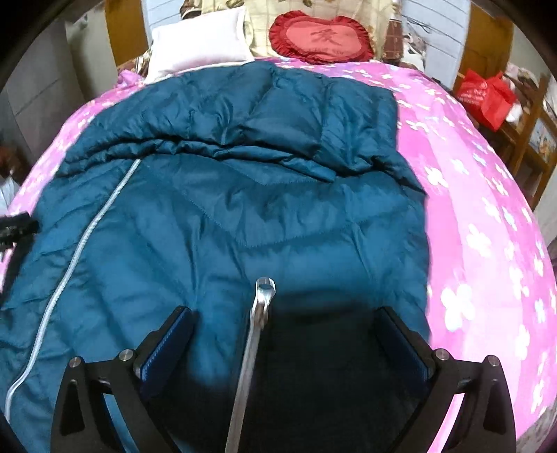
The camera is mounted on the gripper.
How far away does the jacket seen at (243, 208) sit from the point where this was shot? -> 149 mm
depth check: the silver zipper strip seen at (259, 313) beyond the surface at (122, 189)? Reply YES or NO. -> NO
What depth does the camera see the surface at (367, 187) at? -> 150 mm
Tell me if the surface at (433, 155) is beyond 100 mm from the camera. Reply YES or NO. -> YES
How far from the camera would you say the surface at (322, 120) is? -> 163 mm
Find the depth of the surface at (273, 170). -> 167 mm
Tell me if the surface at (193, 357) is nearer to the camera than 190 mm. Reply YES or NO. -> YES
